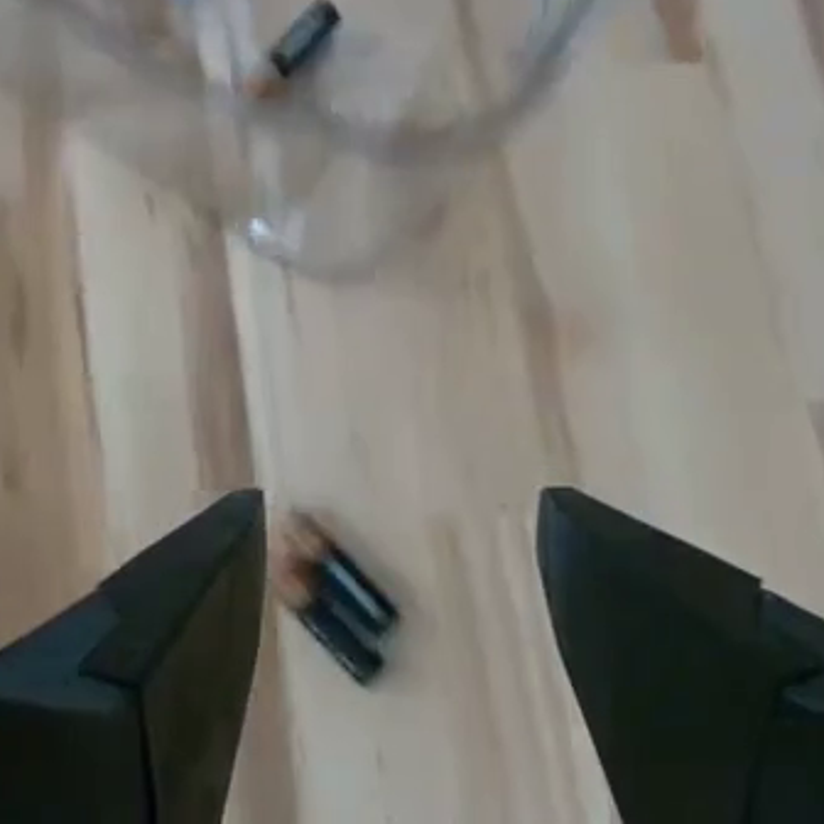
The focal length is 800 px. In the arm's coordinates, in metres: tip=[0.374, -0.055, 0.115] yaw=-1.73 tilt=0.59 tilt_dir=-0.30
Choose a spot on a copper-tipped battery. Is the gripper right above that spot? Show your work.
Copper-tipped battery: at (305, 38)
Going straight down, the gripper lands at: (337, 554)
Error right in the picture ≈ -0.012 m
Error up in the picture ≈ 0.166 m
Picture right, in the arm's axes = (cos(yaw), sin(yaw)) = (cos(-1.73), sin(-1.73)) = (-0.159, -0.987)
Picture up, in the arm's axes = (-sin(yaw), cos(yaw)) = (0.987, -0.159)
Move = error right × picture right + error up × picture up = -0.012 × (-0.159, -0.987) + 0.166 × (0.987, -0.159) = (0.166, -0.015) m
New position = tip + move = (0.374, -0.055) + (0.166, -0.015) = (0.540, -0.070) m
Length of the move = √(0.166² + (-0.015)²) = 0.167 m
Lined up (within 0.02 m)? 0.167 ≥ 0.02, so no
